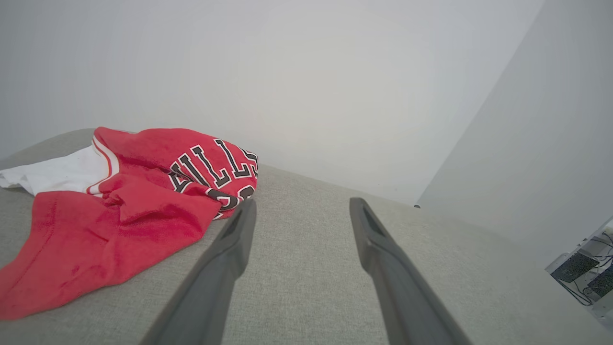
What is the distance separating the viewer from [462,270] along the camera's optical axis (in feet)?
1.192

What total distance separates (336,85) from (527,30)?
19.76 inches

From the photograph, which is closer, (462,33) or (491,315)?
(491,315)

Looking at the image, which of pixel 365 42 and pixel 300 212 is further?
pixel 365 42

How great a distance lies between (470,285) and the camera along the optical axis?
33.7cm

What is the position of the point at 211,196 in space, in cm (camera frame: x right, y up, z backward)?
(-10.8, -3.5, -27.6)

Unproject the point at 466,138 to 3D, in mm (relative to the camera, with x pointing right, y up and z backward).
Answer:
(489, 85, -699)

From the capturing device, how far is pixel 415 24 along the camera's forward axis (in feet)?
1.781

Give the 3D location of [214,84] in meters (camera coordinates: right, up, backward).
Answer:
(-0.224, 0.205, -0.587)

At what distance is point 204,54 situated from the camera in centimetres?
55.0

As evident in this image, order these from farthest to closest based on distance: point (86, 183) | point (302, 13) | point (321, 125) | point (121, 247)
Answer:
point (321, 125) > point (302, 13) > point (86, 183) > point (121, 247)

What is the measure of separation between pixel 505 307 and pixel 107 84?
91.5 cm

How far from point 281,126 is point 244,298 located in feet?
1.605

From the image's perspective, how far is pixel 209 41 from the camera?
21.10 inches

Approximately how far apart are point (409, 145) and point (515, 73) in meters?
0.330

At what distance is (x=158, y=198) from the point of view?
0.769 feet

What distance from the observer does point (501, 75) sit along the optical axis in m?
0.610

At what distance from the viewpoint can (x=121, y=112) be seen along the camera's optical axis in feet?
1.988

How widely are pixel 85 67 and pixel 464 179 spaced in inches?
44.34

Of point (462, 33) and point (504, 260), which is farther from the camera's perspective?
point (462, 33)

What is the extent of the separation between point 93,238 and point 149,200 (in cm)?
6.0

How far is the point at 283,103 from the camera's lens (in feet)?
2.040

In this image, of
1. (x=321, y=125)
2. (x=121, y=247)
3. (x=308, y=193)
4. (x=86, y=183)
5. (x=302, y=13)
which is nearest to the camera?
(x=121, y=247)
